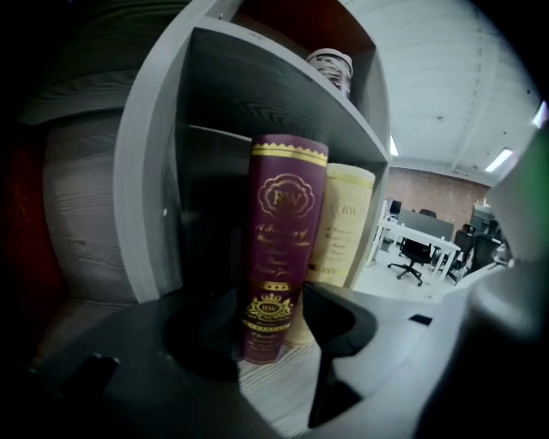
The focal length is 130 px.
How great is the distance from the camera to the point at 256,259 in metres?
0.08

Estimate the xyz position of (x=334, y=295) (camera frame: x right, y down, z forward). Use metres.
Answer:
(0.033, 0.041, 0.061)

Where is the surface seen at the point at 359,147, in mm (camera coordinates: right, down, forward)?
(106, -89, 131)

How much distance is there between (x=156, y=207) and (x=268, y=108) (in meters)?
0.11

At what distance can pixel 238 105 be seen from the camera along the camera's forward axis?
8.9 cm

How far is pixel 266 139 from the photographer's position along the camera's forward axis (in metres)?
0.07

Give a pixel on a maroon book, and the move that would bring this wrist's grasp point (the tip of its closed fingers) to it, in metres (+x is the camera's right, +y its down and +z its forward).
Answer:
[283,249], offset (-0.002, -0.036, -0.035)

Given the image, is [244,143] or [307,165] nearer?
[307,165]

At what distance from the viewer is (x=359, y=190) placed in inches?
3.64

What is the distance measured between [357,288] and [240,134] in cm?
174.1

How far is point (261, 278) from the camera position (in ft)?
0.26

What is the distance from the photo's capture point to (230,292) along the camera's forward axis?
2.85 inches

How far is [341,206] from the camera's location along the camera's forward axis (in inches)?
3.70

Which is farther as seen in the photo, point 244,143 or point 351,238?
point 244,143

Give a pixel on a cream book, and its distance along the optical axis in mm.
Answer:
[343,227], 98 mm

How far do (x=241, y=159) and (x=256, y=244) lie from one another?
5.52 inches

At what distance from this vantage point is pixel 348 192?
0.09 m

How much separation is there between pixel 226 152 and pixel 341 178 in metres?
0.14

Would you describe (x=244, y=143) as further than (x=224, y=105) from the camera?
Yes
